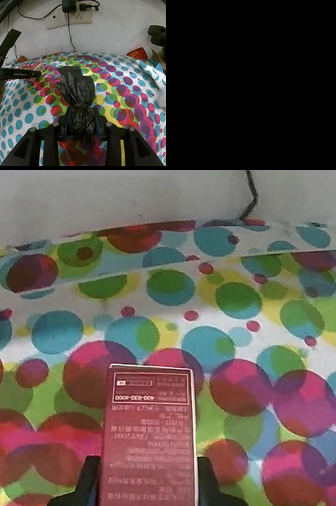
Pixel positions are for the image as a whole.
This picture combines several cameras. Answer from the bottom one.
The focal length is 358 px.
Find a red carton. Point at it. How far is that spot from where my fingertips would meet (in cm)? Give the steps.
Where the fingertips would meet: pixel (147, 468), depth: about 13.1 cm
Red carton: pixel (150, 465), depth: about 9.5 cm
Forward = object depth - fingertip depth = 9.5 - 13.1 = -3.6 cm
Right of the fingertips: about 0.1 cm
Down from the fingertips: about -1.0 cm
Straight-line distance = sqrt(forward^2 + right^2 + down^2) = sqrt((-3.6)^2 + 0.1^2 + (-1.0)^2) = 3.7 cm
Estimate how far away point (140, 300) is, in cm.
17.1
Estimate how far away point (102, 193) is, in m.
0.175
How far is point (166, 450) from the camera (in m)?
0.098
